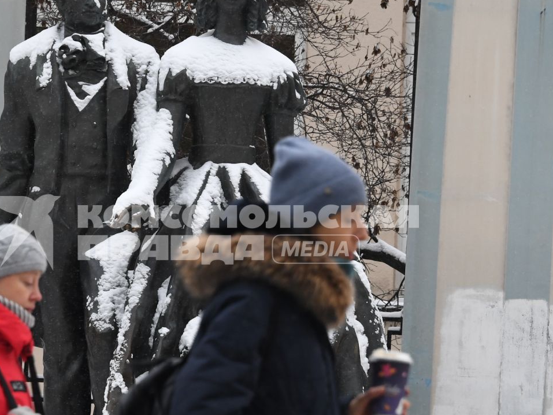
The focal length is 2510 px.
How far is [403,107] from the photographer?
17044 millimetres

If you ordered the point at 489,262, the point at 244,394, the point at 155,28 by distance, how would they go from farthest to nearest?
the point at 155,28
the point at 489,262
the point at 244,394

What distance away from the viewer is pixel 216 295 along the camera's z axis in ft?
14.9

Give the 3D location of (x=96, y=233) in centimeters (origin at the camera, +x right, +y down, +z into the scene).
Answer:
(-71, 10, 990)

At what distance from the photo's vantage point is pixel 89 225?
9.94m

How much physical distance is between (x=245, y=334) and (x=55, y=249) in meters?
5.64

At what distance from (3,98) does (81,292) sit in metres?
1.98

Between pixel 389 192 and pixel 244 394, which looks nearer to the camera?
pixel 244 394

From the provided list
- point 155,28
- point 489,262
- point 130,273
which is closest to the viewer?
point 130,273

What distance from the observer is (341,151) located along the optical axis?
1659 cm

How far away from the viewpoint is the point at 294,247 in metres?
4.56

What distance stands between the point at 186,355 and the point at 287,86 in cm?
544

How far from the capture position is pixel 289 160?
473cm

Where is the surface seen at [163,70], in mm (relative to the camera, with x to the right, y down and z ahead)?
(-443, -537, 9849)

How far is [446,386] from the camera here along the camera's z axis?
13.2 metres

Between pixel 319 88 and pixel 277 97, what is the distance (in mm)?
6468

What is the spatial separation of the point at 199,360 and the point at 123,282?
5332mm

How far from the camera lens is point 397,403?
4650 mm

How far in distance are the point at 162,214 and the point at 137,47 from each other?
2.75ft

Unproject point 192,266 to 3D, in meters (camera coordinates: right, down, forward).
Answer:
(-0.16, 0.11, 4.72)

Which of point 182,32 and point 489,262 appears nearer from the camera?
point 489,262

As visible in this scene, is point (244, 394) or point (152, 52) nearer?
point (244, 394)

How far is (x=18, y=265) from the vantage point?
19.3 ft
